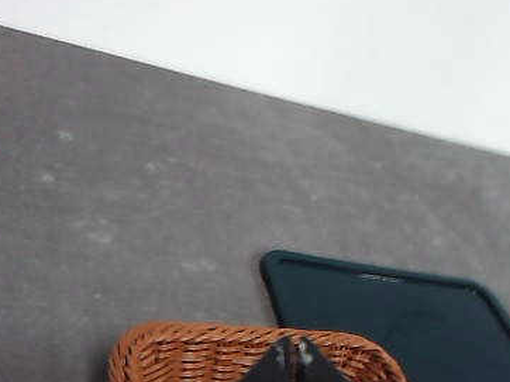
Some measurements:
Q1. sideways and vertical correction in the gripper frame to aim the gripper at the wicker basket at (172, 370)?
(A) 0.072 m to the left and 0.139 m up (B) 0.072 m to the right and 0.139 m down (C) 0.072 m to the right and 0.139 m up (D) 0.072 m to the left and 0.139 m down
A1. D

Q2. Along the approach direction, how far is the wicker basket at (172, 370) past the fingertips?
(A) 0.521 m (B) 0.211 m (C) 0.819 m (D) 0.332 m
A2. B

